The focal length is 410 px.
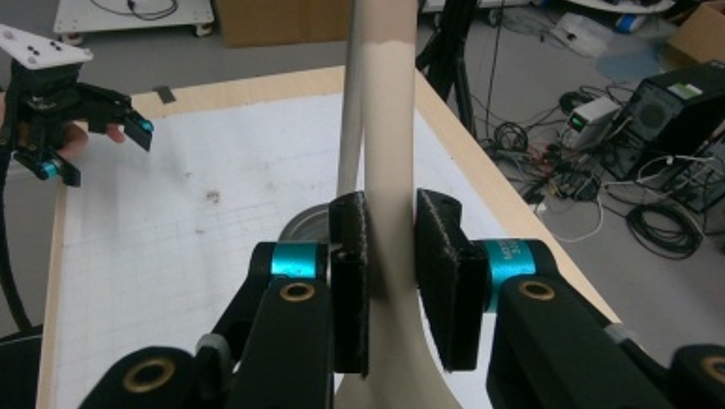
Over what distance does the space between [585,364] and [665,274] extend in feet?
5.373

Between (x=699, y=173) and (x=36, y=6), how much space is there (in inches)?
115.71

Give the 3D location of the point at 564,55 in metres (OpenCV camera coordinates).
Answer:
(1.105, -0.819, 2.281)

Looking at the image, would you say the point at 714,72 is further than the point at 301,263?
Yes

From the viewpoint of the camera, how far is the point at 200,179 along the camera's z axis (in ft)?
1.718

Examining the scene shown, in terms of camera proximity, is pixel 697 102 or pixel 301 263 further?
pixel 697 102

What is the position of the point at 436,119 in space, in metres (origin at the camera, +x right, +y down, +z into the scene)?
(0.122, -0.142, 0.685)

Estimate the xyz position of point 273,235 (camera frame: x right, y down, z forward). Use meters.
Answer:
(-0.106, 0.037, 0.479)

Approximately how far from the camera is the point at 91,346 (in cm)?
37.3

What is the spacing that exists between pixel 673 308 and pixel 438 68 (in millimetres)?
1104

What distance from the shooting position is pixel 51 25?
183.5cm

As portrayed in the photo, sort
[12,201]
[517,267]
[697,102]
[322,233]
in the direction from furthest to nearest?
[697,102] > [12,201] > [322,233] > [517,267]

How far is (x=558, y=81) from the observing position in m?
2.090

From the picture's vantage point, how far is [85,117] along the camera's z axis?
1.426 feet

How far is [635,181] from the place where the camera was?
1.598 meters

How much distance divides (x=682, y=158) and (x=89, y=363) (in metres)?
1.735

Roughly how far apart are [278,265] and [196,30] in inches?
84.83

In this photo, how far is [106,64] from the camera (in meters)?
1.687

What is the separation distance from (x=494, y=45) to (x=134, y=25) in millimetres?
1789

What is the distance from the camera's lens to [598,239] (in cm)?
142.6

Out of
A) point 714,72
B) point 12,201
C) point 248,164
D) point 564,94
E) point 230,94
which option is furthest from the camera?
point 564,94

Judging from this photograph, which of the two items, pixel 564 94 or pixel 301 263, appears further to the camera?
pixel 564 94

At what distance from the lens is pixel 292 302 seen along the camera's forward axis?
6.5cm
